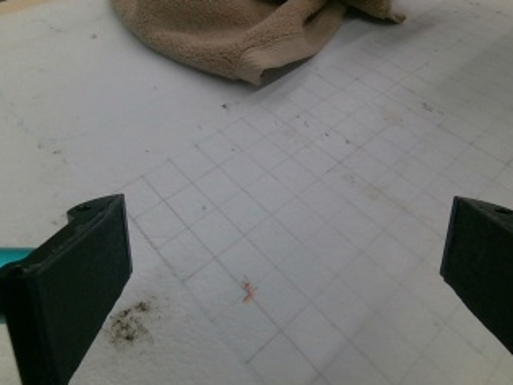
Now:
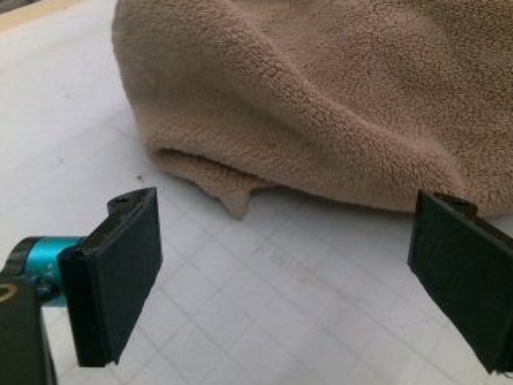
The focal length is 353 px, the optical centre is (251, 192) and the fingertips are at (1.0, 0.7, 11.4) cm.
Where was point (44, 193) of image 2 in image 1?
[141, 112]
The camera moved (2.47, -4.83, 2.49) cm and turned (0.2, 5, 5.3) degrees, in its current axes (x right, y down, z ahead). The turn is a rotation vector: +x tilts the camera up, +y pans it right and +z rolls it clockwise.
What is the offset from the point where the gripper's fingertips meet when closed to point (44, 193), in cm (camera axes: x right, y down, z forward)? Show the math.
In image 1: (141, 112)
Lens distortion: small
Corrected for the turn = (141, 112) rotated by (-0.2, -5, -5.3) degrees = (99, 123)
Shift in y = 123 - 193 = -70 px
Pixels from centre = 123 - 192 = -69 px
Depth = (focal length * move down - pixels from centre * move ahead) / shift = (353 * (-4.83) - (-69) * 2.49) / (-70) = (-1704.99 - (-171.81)) / (-70) = -1533.18 / (-70) = 21.9 cm
Right of the camera: about -13.0 cm
Down from the camera: about 0.0 cm
Offset = (right, down, depth) - fingertips = (-13.0, 0.0, 21.9) - (1.0, 0.7, 11.4) = (-14.0, -0.7, 10.5) cm
Between the fingers? no
